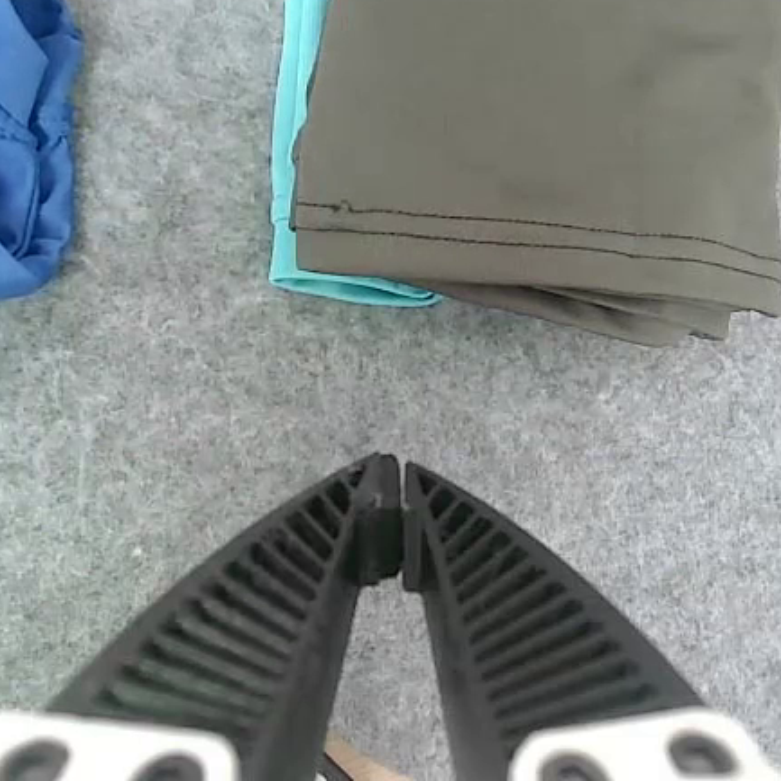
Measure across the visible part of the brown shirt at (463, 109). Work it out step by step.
True span ≈ 16.1 cm
Endpoints: (277, 95), (780, 134)
Apparent span = √((780 − 277)² + (134 − 95)²) = 505 px
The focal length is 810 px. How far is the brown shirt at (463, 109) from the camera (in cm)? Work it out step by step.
Distance = focal length × true span / apparent span = 810 × 16.1 / 505 = 25.8 cm
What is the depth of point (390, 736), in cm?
25.6
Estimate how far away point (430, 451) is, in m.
0.27
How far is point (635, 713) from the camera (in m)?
0.08
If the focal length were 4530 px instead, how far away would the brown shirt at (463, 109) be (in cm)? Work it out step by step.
Distance = focal length × true span / apparent span = 4530 × 16.1 / 505 = 144.4 cm
